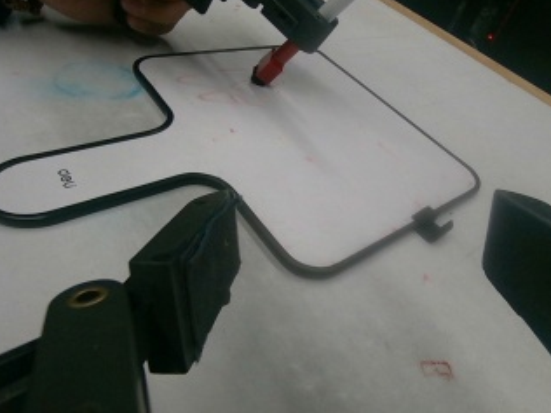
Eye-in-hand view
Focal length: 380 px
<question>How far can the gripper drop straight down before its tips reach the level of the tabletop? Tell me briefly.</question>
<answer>The fingertips are 0.063 m off the tabletop.</answer>
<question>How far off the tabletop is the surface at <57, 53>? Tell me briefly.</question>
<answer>Relative to the tabletop, the height of the surface at <57, 53> is 0.000 m.</answer>
